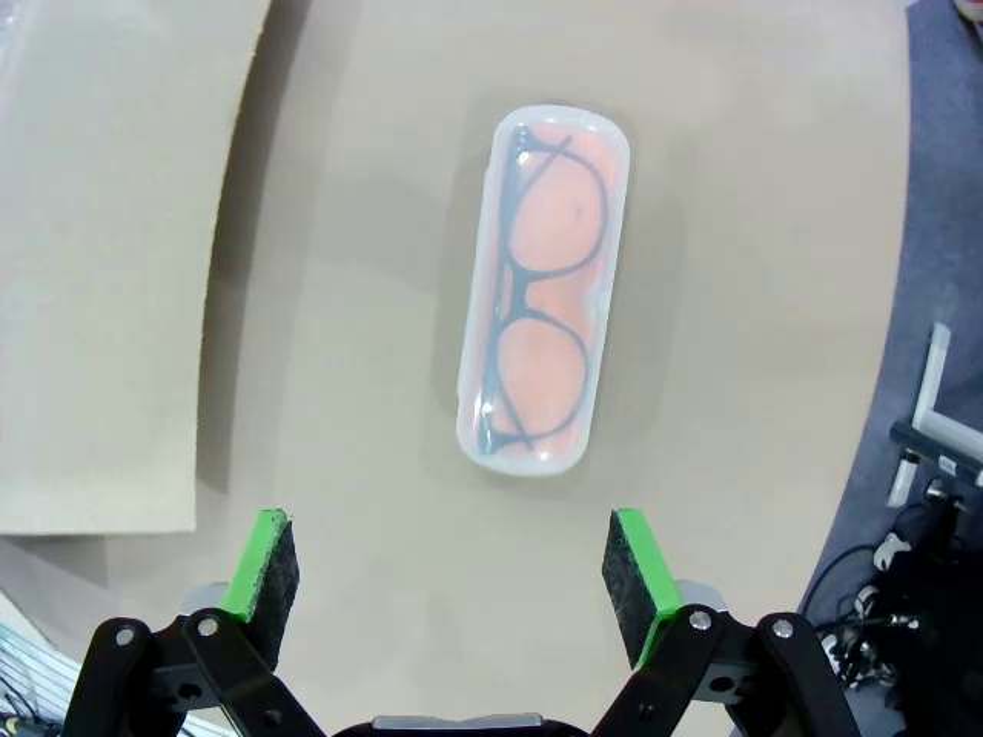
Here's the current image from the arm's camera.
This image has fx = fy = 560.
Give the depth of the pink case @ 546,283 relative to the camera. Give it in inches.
10.2 inches

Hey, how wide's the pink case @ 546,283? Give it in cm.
6.6 centimetres

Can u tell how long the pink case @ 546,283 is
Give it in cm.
18.3 centimetres

